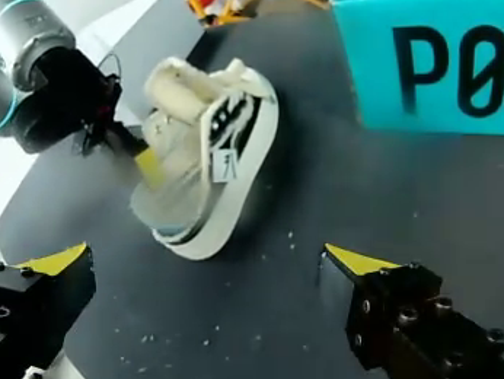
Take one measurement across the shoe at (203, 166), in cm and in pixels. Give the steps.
Physical size ≈ 20.1 cm
Edge pixels: (192, 259), (215, 74)
Size in pixels = √((215 - 192)² + (259 - 74)²) = 186 px
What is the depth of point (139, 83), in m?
0.547
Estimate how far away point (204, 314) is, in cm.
27.0
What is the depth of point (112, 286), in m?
0.349
